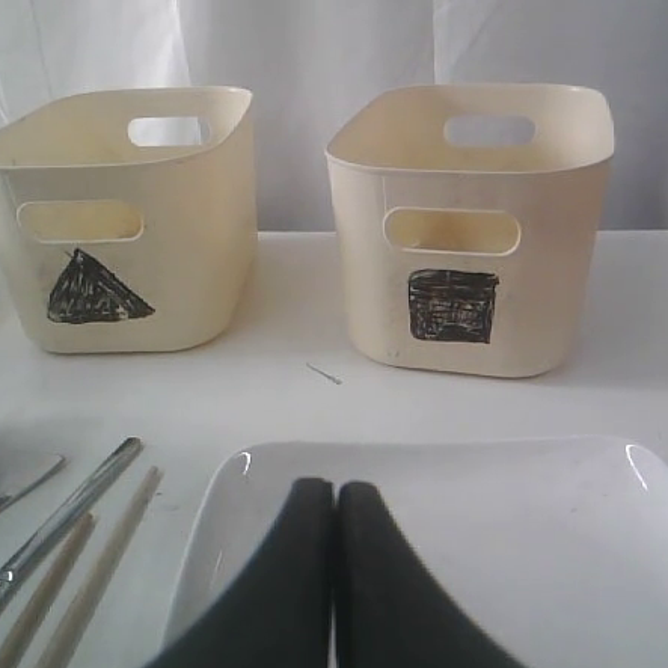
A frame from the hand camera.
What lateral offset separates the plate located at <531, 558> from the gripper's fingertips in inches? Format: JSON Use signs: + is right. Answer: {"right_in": 3.9}
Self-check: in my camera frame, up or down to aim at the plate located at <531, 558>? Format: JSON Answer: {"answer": "down"}
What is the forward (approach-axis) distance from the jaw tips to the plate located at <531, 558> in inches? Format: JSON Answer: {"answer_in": 8.0}
